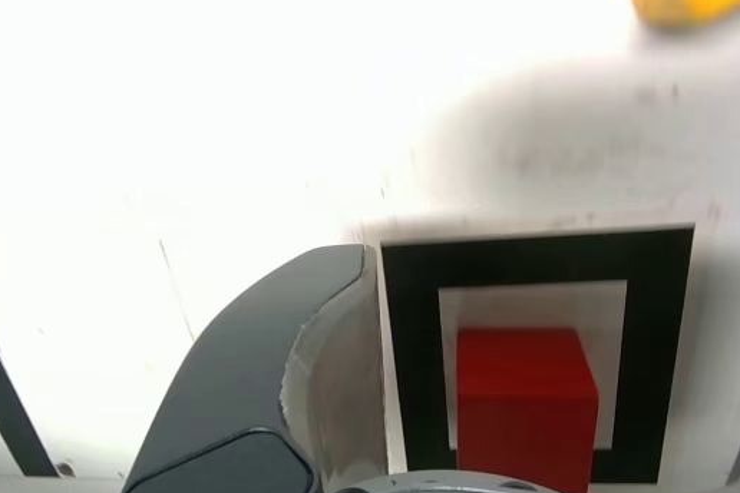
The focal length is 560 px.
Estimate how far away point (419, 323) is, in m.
0.199
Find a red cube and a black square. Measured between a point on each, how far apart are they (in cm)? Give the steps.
Red cube: at (525, 381), depth ≈ 16.6 cm
Black square: at (650, 260), depth ≈ 17.7 cm
Offset in the image plane ≈ 5.7 cm
Depth offset = 17.7 − 16.6 = 1.1 cm
Straight-line distance = √(offset in the image plane² + depth offset²) = √(5.7² + 1.1²) = 5.8 cm
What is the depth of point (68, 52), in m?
0.174
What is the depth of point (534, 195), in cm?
17.3
